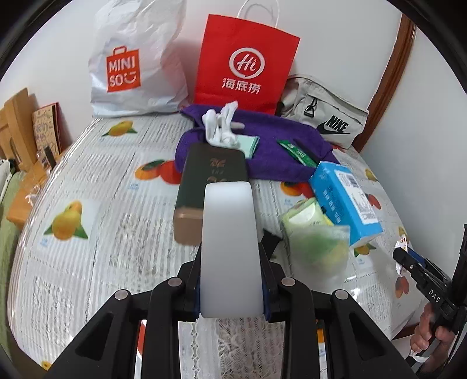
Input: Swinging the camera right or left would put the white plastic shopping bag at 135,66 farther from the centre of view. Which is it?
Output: Right
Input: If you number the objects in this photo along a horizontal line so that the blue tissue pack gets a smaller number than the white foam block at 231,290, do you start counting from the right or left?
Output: Right
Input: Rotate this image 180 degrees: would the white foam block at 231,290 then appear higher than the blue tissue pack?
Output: Yes
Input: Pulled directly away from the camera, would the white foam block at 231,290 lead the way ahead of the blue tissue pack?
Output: No
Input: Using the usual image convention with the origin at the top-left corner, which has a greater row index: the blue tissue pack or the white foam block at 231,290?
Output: The white foam block
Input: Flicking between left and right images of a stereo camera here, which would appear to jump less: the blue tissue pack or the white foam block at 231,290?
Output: The blue tissue pack
